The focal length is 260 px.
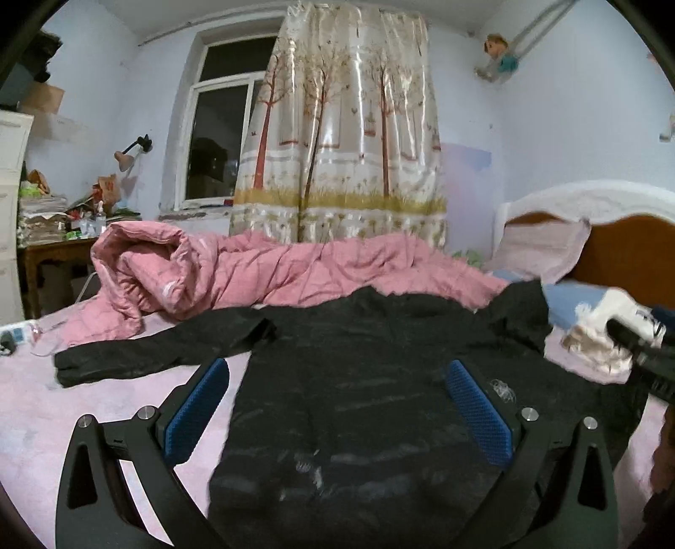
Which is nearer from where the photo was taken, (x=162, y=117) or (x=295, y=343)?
(x=295, y=343)

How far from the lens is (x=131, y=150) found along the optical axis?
3.998 ft

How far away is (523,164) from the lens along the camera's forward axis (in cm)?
116.3

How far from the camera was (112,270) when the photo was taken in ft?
1.533

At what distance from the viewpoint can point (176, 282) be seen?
488 millimetres

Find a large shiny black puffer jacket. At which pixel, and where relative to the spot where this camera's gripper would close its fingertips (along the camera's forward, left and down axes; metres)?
(363, 380), offset (0.222, -0.040, 0.107)

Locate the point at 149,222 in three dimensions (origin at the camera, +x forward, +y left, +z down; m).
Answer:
(0.497, 0.448, -0.143)

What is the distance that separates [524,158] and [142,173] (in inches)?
98.20

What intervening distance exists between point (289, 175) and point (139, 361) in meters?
1.116

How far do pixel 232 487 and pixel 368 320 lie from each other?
1.465ft

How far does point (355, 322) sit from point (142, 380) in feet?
1.425

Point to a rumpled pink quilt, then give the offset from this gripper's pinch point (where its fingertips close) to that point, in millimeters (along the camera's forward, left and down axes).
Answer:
(236, 275), offset (561, 277, -54)

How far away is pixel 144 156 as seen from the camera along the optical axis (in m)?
1.278

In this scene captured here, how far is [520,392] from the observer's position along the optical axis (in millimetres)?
274

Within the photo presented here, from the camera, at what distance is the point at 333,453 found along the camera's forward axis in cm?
21.5

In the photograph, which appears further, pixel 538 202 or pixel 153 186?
pixel 153 186

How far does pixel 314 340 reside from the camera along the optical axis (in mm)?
494

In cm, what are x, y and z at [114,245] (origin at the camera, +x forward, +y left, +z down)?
(45.8, 54.1, -9.0)

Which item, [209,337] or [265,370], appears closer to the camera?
[265,370]
